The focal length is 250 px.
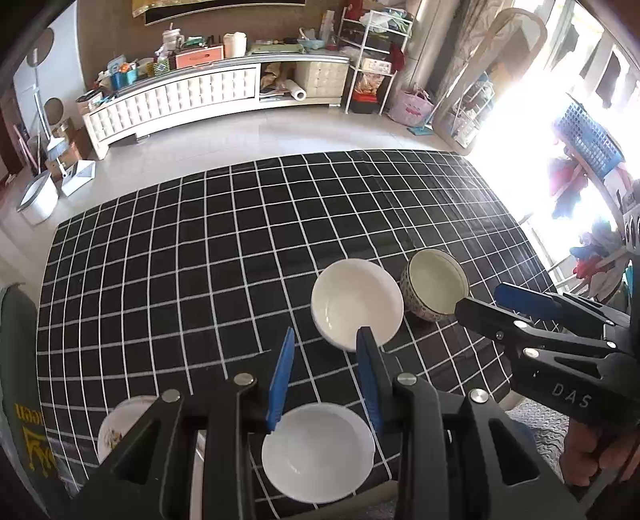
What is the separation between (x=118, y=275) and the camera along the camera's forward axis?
1.004 ft

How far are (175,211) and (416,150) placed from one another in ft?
2.06

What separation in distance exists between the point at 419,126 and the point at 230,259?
6.074 ft

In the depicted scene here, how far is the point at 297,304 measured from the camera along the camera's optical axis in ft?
1.13

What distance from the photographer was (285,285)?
1.167 feet

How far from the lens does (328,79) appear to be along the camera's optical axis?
128.2 cm

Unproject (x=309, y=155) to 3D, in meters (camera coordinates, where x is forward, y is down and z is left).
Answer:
(0.508, -0.255, 0.032)

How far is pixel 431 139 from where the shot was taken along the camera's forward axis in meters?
1.58

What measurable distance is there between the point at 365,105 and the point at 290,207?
1.56m

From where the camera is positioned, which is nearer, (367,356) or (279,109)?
(367,356)

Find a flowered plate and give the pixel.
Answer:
[120,424]

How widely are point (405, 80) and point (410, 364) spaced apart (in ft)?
6.16

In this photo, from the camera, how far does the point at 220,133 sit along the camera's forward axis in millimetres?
1183

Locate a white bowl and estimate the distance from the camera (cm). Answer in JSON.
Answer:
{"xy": [357, 303], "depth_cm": 32.5}

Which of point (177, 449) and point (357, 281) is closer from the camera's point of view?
point (177, 449)

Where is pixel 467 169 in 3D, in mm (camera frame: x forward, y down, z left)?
(633, -315, -454)

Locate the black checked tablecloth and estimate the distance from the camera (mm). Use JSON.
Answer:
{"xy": [200, 260], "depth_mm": 349}

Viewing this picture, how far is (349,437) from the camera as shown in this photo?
0.26 metres

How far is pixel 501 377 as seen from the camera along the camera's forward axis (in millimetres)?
332

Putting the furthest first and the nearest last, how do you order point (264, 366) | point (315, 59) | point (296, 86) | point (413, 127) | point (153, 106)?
point (413, 127) → point (296, 86) → point (315, 59) → point (153, 106) → point (264, 366)
